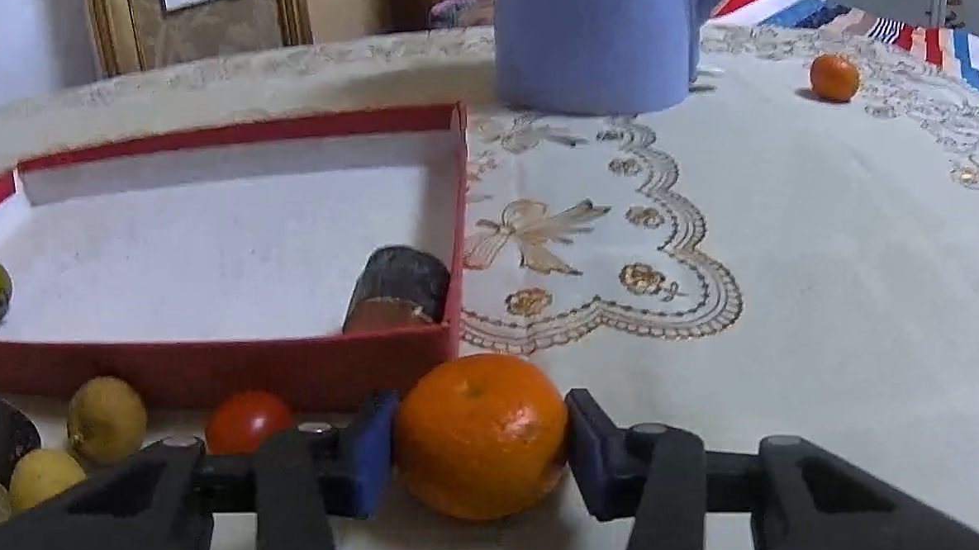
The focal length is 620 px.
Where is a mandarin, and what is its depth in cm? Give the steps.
Pixel: (482, 436)
Endpoints: (394, 438), (565, 438)
Size in pixels = 565 - 394 = 171 px
Actual size ≈ 3.5 cm
Depth = focal length · actual size / size in pixels = 620 · 3.5 / 171 = 12.7 cm
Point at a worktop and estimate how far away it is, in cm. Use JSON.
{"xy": [868, 306], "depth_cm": 21.0}
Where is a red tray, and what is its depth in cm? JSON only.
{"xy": [151, 368], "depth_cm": 17.6}
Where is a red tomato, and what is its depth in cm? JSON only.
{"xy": [249, 422], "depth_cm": 16.1}
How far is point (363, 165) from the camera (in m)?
0.34
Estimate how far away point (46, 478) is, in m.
0.14
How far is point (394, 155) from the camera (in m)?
0.34
